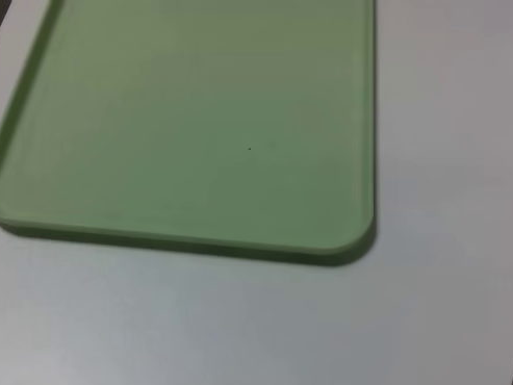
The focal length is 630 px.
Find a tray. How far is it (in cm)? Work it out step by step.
Pixel: (197, 135)
Edge pixels: (0, 131), (375, 132)
Span in the image = sqrt((375 - 0)^2 + (132 - 131)^2) = 375 px
Real span: about 26.9 cm
Depth = focal length * real span / span in the image = 630 * 26.9 / 375 = 45.2 cm
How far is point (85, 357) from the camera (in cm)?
37.4
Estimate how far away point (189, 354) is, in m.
0.37
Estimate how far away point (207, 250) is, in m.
0.41
